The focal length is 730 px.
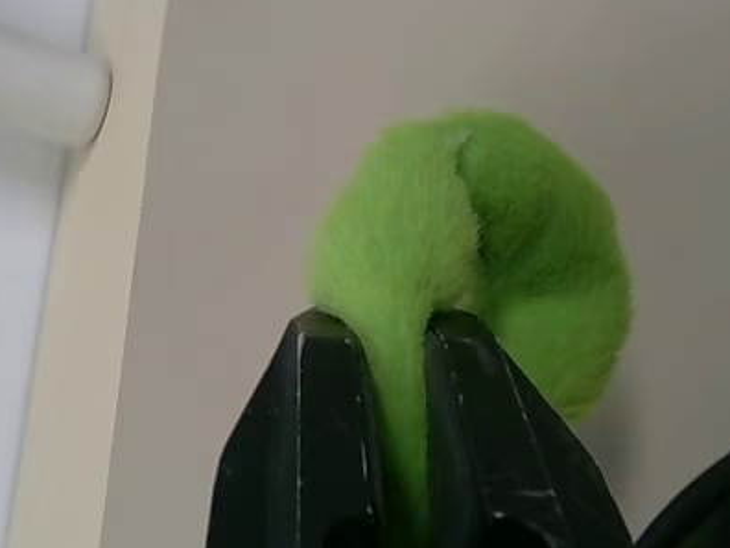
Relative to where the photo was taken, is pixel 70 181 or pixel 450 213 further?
pixel 70 181

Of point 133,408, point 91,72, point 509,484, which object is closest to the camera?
point 509,484

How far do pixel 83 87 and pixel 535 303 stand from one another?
0.501 metres

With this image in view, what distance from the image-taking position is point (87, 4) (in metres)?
0.637

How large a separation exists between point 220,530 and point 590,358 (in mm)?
61

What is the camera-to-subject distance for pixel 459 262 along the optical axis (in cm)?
8.8

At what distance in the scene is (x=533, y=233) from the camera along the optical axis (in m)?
0.100

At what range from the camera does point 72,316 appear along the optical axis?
538 millimetres

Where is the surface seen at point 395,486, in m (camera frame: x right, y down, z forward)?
(0.003, 0.021, 0.073)

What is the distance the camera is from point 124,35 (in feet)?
1.863

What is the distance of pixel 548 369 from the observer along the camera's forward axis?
9.9 centimetres

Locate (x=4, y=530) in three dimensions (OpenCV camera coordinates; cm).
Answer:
(-27.2, 19.4, 53.4)

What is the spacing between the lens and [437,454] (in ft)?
0.232

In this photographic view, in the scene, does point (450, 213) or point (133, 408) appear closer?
point (450, 213)

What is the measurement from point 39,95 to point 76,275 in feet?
0.451

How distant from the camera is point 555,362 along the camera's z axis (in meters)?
0.099

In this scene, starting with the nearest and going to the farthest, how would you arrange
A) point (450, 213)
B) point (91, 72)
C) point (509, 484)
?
1. point (509, 484)
2. point (450, 213)
3. point (91, 72)

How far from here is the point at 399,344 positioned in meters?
0.080

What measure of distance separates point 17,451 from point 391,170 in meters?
0.551

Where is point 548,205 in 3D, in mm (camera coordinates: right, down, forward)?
(24, -9, 99)

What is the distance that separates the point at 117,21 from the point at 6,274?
0.228 m

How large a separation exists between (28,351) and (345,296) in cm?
54.8

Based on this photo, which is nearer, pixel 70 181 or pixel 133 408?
pixel 133 408
